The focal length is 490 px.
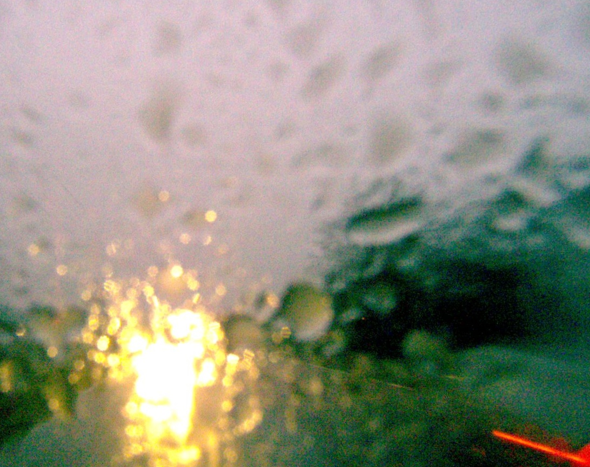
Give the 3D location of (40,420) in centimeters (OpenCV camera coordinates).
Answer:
(-462, 338, 793)

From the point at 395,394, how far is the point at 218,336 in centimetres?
4528

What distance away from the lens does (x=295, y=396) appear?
1142 centimetres

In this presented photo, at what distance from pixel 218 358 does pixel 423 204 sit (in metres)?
18.6

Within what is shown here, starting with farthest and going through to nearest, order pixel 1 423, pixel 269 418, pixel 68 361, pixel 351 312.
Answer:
pixel 68 361 > pixel 351 312 > pixel 269 418 > pixel 1 423

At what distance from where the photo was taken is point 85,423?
7.85 metres

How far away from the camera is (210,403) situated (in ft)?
33.7

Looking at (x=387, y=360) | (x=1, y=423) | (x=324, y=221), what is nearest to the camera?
(x=1, y=423)

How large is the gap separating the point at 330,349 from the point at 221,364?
16.7m

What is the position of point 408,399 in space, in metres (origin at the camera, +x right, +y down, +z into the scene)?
(2.40, 3.57, 11.05)

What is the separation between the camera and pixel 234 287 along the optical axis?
257 cm

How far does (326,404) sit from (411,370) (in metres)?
12.6

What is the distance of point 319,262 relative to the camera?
39.7m

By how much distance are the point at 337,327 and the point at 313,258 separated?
6.73 m

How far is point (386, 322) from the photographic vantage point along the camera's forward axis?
85.7 ft

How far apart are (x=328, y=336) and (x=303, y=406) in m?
29.3

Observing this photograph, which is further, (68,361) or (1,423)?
(68,361)

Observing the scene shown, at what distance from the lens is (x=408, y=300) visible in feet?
76.6

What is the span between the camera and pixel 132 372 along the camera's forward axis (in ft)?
7.66

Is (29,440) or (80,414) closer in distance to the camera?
(29,440)

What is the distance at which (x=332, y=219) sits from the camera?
38329 millimetres

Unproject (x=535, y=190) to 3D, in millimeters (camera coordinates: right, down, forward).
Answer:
(8854, -1337, 22639)
